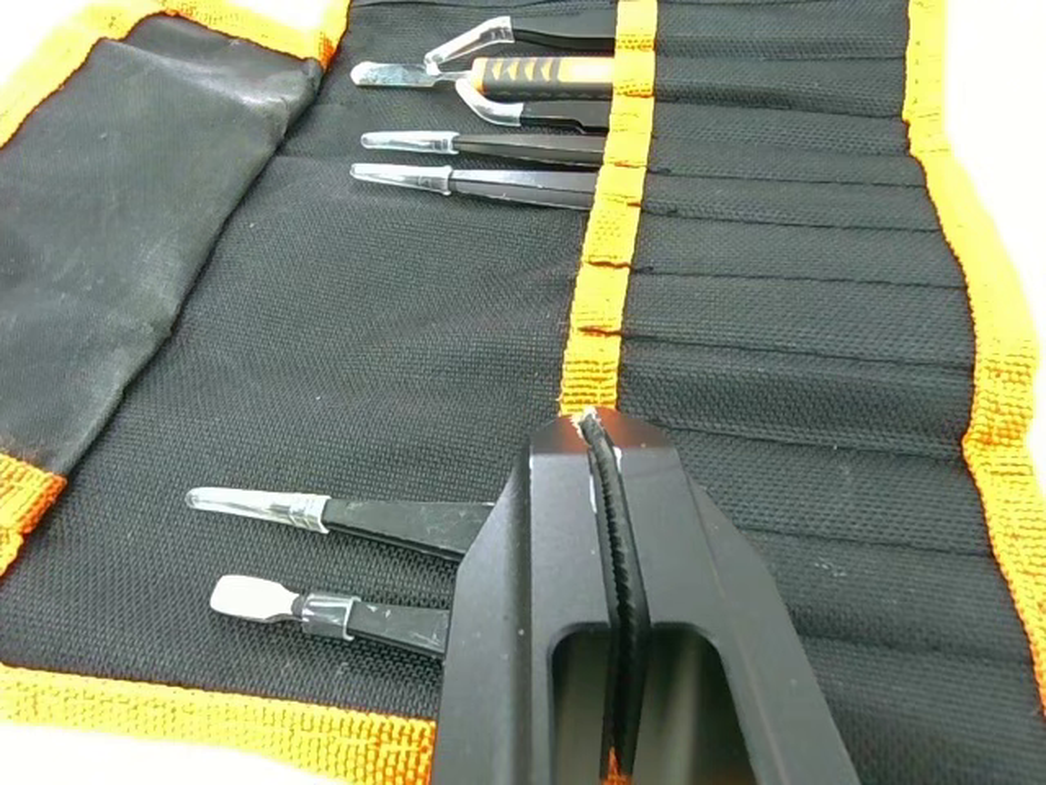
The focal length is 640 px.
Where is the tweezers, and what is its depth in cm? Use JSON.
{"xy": [585, 31], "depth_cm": 17.2}
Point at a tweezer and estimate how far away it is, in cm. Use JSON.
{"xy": [549, 148], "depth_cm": 15.2}
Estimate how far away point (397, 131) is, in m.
0.166
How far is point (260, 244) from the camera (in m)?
0.143
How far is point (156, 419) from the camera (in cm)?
11.8
